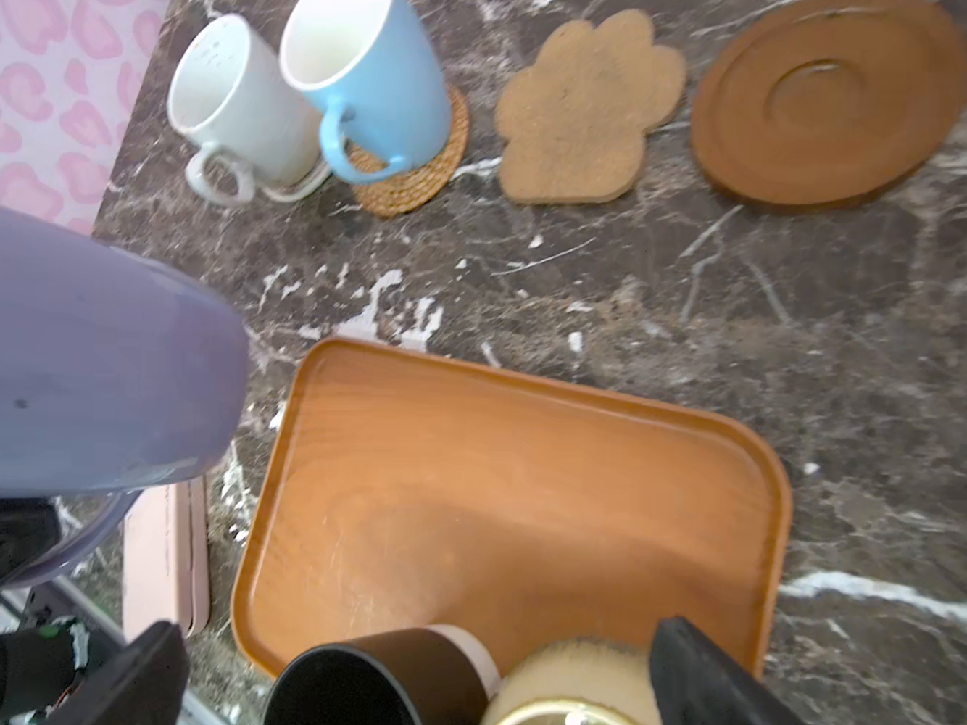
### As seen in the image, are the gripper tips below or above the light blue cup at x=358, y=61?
Below

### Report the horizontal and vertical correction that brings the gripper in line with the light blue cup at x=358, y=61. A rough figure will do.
Left 3 centimetres, up 11 centimetres

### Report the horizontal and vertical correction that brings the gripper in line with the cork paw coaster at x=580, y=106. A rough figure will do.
Right 11 centimetres, up 9 centimetres

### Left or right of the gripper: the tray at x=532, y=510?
Right

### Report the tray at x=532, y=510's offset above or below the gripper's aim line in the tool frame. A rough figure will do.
Down 10 centimetres

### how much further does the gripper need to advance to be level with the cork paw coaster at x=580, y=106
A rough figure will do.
28 centimetres

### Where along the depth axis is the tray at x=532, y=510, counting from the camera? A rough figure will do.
27 centimetres

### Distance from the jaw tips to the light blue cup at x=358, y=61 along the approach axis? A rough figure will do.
25 centimetres

